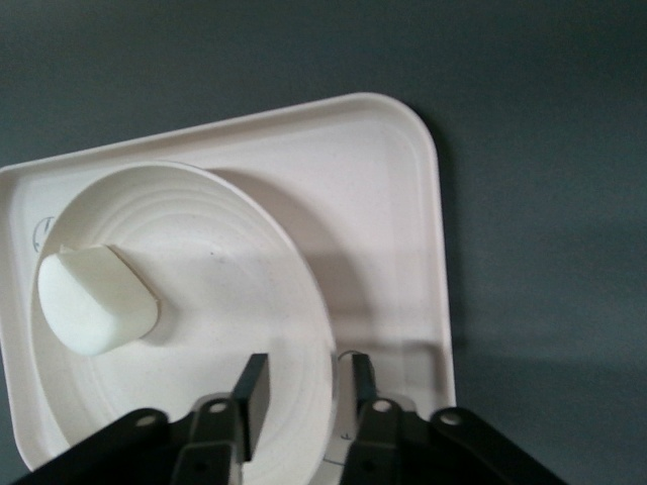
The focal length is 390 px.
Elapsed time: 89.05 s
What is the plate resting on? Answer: A pale rectangular tray.
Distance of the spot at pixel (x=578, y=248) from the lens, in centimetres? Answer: 15.9 cm.
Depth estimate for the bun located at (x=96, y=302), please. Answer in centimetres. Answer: 19.3 cm.
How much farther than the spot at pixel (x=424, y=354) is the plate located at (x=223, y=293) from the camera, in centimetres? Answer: 3.4 cm.
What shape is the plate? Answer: The plate is round.
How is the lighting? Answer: Rather dim, with soft shadows.
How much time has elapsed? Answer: 89.05 s
